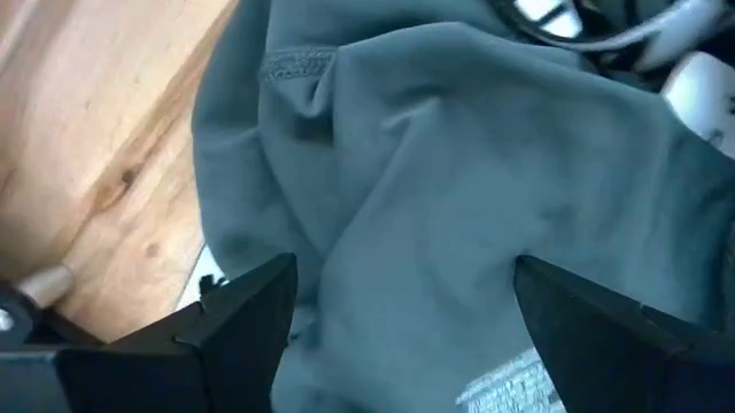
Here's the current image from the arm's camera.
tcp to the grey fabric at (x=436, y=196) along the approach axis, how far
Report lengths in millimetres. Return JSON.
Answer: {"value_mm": 8}
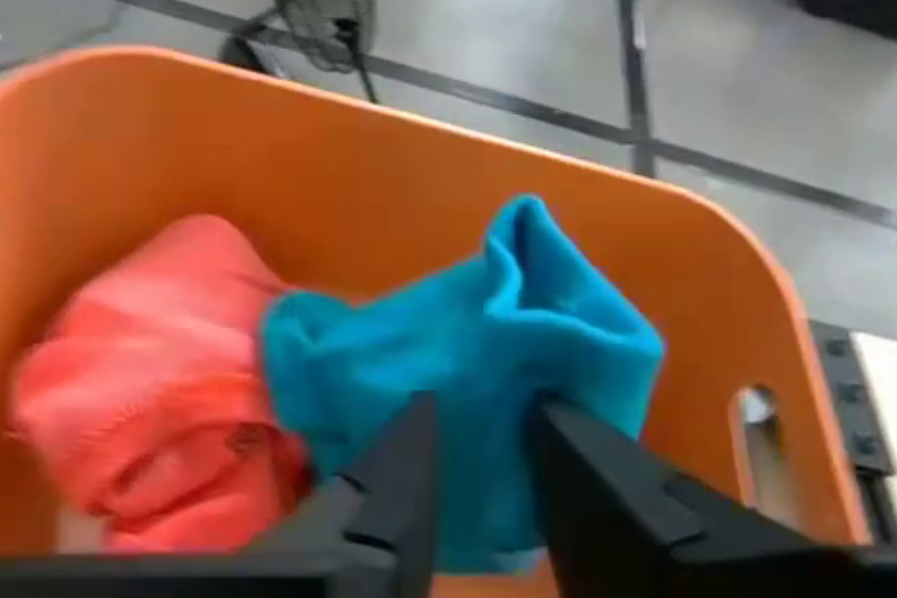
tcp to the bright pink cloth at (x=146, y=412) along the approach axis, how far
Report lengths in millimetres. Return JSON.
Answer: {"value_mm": 29}
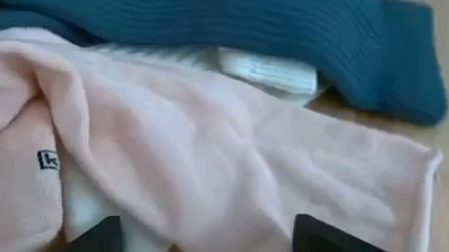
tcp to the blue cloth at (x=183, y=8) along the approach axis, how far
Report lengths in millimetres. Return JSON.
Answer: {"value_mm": 70}
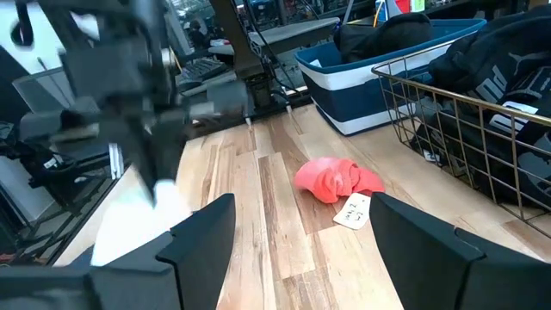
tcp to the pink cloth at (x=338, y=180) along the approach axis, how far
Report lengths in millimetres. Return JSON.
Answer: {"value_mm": 213}
